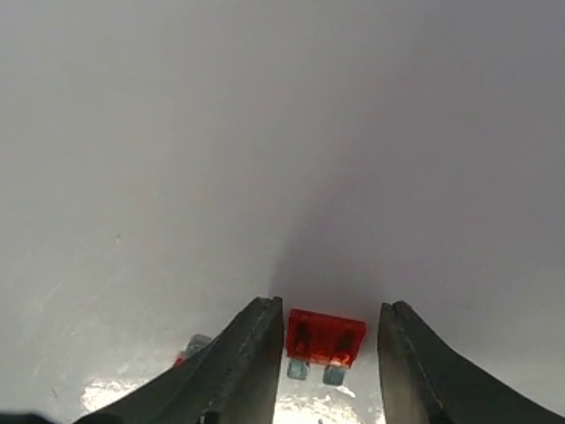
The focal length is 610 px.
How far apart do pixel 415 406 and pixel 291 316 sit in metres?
0.067

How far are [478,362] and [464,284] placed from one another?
0.022 m

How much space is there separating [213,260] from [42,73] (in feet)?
0.190

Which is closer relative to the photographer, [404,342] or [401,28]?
[404,342]

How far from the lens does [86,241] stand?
0.505ft

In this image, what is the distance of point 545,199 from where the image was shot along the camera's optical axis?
0.466 feet

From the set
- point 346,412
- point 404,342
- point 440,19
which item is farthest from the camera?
point 346,412

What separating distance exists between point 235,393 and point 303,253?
0.216 ft

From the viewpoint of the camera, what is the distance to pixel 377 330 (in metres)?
0.151

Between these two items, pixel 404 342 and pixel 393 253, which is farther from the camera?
pixel 393 253

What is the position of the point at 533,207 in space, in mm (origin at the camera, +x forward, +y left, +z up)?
(143, -61, 1)

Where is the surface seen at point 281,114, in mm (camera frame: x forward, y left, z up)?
(144, 0, 23)

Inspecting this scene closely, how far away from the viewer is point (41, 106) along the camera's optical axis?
14.8cm

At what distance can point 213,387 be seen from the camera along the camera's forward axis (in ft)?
0.290

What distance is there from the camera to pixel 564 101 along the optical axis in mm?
137

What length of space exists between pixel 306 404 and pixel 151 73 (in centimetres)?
9.1

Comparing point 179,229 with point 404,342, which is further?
point 179,229

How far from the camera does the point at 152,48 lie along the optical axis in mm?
143

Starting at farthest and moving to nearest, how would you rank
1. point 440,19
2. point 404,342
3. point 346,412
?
point 346,412
point 440,19
point 404,342

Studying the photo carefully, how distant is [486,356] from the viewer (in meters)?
0.151

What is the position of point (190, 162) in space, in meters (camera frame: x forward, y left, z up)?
(0.148, 0.021, 0.012)

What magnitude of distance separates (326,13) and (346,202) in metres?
0.043

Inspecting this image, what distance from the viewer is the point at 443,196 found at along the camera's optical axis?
0.472 ft
